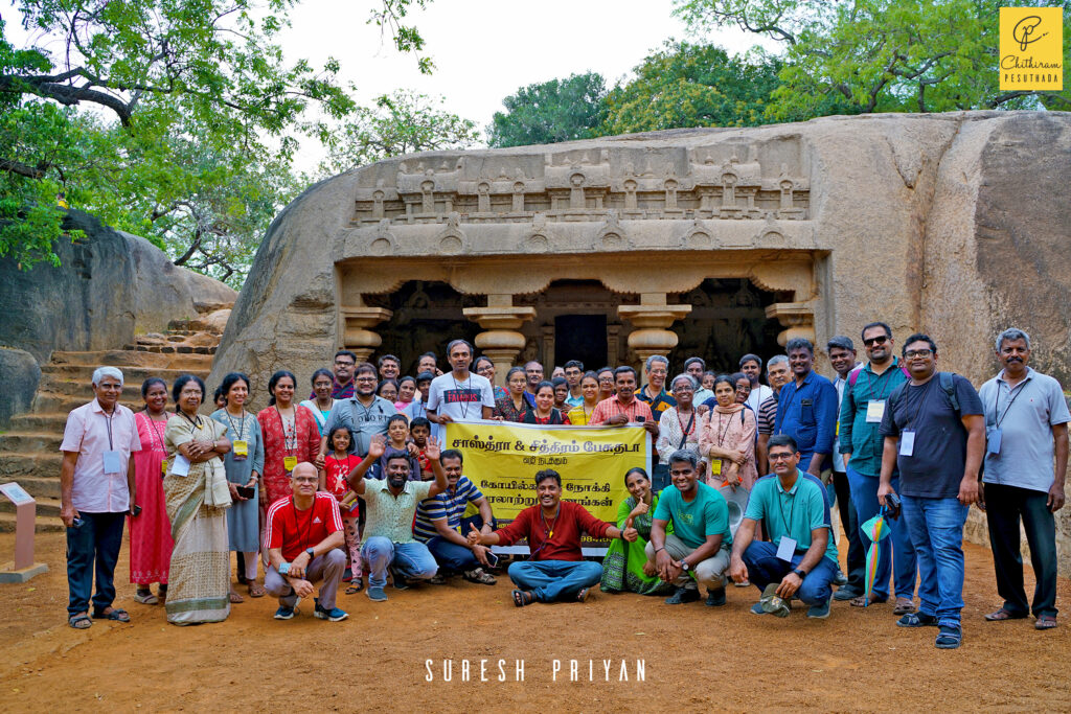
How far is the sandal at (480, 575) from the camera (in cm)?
610.5
